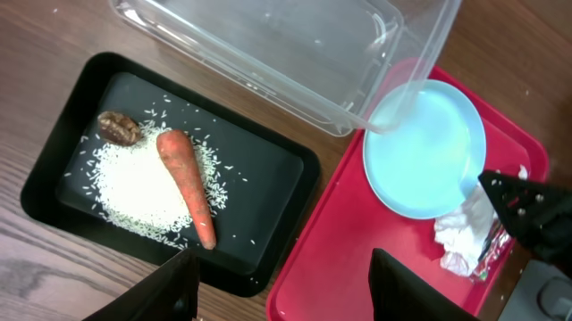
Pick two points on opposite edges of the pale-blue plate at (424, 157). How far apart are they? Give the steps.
Real size ~ 18.4 cm
Edges: (378, 198), (477, 113)
Size in pixels = sqrt((477 - 378)**2 + (198 - 113)**2) = 130 px
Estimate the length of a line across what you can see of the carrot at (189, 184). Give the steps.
Real size ~ 14.2 cm
Edges: (168, 131), (214, 246)
Size in pixels = sqrt((214 - 168)**2 + (246 - 131)**2) = 124 px
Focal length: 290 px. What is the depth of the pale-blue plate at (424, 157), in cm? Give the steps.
Depth = focal length * real size / size in pixels = 290 * 18.4 / 130 = 41.0 cm
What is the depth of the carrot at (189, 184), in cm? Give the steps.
Depth = focal length * real size / size in pixels = 290 * 14.2 / 124 = 33.2 cm
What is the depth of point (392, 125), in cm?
28.0
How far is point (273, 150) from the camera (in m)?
0.362
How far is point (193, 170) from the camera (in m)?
0.316
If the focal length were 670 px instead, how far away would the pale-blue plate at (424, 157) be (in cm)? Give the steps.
Depth = focal length * real size / size in pixels = 670 * 18.4 / 130 = 94.8 cm
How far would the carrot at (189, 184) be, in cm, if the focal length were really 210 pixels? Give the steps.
Depth = focal length * real size / size in pixels = 210 * 14.2 / 124 = 24.0 cm
